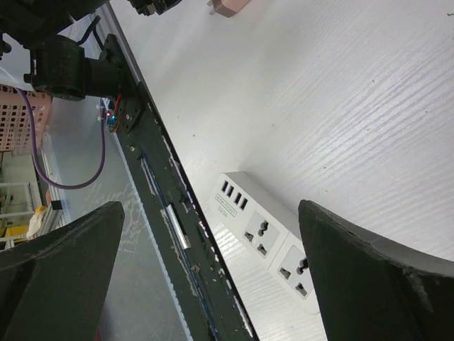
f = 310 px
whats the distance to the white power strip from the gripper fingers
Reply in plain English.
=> About 15.2 centimeters from the white power strip.
